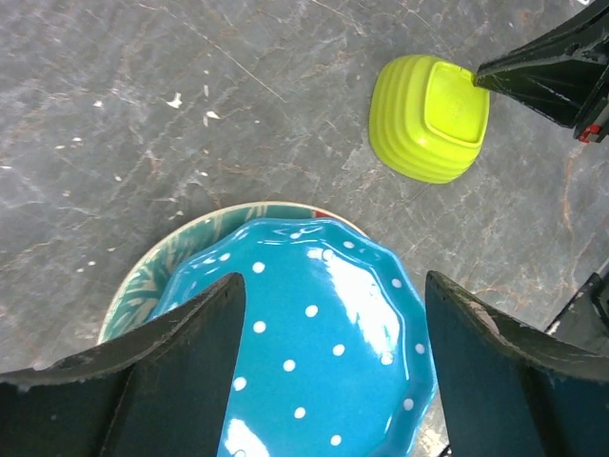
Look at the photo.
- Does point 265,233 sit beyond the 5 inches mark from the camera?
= Yes.
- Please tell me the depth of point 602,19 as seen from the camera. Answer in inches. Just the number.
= 8.7
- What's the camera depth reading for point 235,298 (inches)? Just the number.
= 5.2
